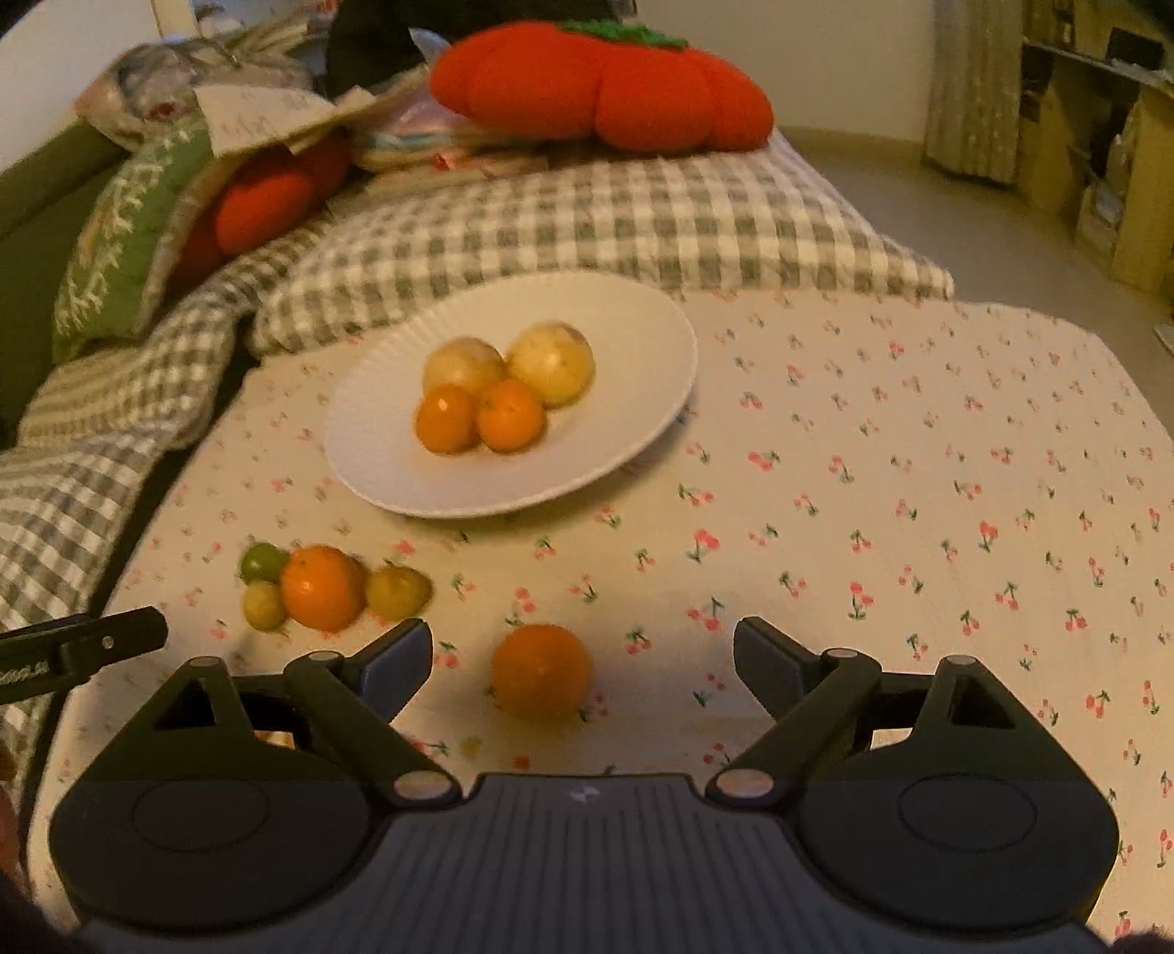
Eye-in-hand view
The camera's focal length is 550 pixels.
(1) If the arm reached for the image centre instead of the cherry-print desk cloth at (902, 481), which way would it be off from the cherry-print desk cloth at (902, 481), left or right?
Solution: left
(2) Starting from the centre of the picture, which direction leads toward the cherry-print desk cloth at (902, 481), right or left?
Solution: right
